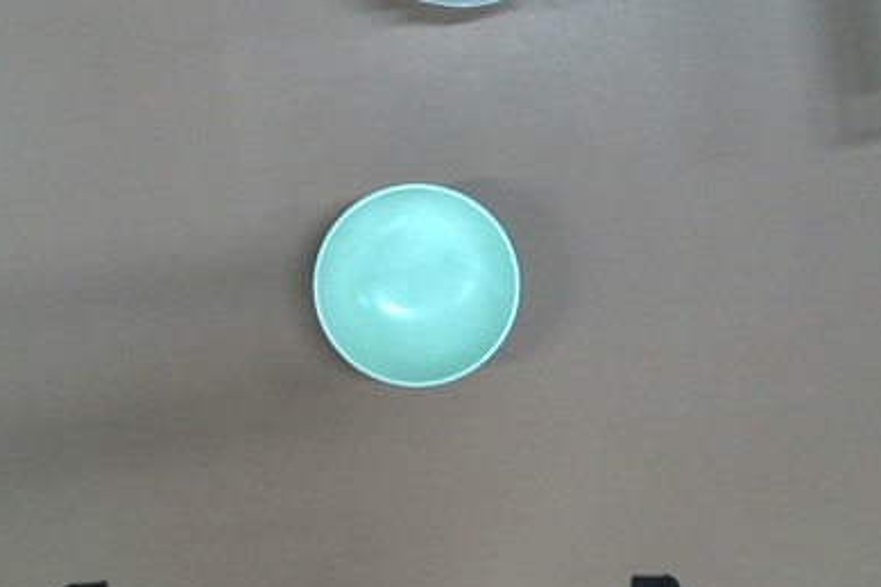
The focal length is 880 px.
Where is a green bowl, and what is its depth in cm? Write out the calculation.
Position in the image: (417, 277)
Edge pixels: (313, 285), (519, 285)
Size in the image = 519 - 313 = 206 px
Actual size ≈ 14.0 cm
Depth = focal length × actual size / size in the image = 880 × 14.0 / 206 = 59.8 cm
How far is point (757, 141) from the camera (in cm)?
61.5
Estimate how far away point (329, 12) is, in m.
0.598
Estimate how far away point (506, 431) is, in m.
0.650
